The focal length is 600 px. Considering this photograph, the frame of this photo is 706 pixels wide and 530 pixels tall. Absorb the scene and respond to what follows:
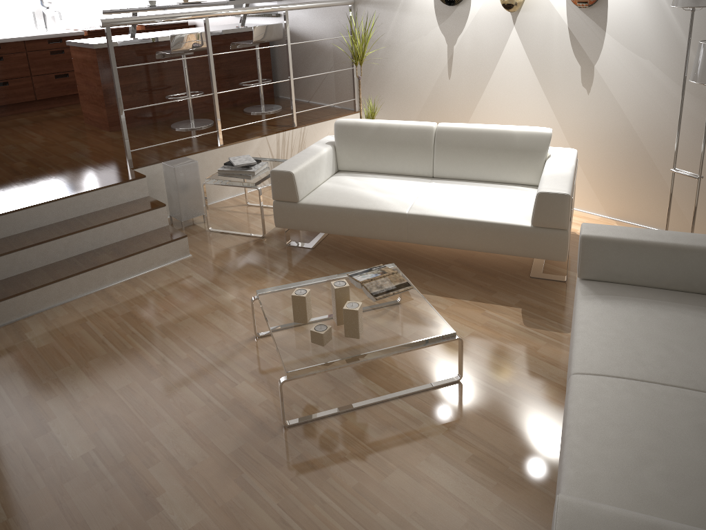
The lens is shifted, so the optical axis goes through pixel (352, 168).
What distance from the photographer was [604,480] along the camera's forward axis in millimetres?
1596

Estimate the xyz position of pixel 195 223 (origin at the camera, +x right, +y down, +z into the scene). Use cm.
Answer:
(-117, 41, 450)

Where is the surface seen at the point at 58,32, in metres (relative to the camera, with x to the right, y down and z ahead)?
(-3.27, -1.50, 6.69)

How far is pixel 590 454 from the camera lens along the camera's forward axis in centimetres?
169

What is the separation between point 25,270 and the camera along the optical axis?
351 cm

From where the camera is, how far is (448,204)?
3528mm

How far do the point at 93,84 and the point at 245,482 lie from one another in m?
4.33

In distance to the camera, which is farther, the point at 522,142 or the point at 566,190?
the point at 522,142

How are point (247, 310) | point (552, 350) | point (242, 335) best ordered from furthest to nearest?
point (247, 310) > point (242, 335) > point (552, 350)

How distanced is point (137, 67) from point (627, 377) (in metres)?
4.86

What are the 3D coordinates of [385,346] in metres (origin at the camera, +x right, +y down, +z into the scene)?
(0.13, 0.73, 2.46)

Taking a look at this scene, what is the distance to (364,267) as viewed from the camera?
3.68 metres

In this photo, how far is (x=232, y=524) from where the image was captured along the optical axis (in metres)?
1.98

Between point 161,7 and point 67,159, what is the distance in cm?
163

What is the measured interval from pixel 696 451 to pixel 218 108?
12.8ft

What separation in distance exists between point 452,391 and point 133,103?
13.8ft

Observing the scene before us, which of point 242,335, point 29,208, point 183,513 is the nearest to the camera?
point 183,513

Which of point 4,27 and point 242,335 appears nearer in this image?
point 242,335

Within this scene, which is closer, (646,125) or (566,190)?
(566,190)

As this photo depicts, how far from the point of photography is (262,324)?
10.3 feet

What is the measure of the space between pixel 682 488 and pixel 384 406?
1.19m

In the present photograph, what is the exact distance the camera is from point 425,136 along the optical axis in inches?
157

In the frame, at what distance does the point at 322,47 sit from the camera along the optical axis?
6004mm
